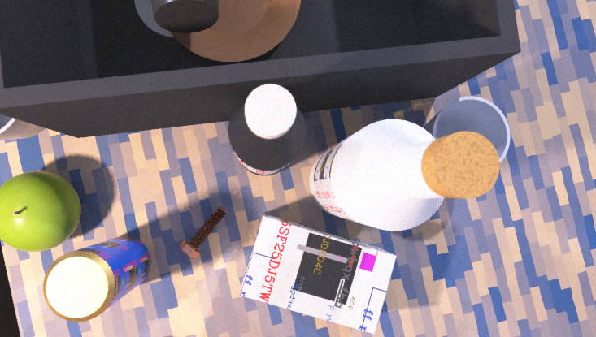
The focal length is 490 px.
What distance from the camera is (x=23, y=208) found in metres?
0.420

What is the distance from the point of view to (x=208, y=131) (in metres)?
0.507

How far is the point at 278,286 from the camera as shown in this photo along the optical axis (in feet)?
1.426

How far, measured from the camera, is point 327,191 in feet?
1.282

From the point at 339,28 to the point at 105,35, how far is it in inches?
9.66

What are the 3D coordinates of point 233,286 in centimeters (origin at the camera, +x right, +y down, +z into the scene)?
(-6.6, 12.2, 50.1)

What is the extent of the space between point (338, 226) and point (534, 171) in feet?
0.732

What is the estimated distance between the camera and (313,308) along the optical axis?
0.436m

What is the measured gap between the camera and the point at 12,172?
488 millimetres

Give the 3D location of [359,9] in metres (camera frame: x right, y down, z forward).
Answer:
(0.066, -0.171, 0.524)

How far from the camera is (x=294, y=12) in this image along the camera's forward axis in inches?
19.57

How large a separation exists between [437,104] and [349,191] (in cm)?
25.4

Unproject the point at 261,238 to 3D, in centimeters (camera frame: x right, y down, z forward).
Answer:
(-3.3, 6.3, 43.6)

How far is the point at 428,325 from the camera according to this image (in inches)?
20.28

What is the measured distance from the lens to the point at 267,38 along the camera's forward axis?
0.496m

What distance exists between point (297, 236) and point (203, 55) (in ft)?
0.672

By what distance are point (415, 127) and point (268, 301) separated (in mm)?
212
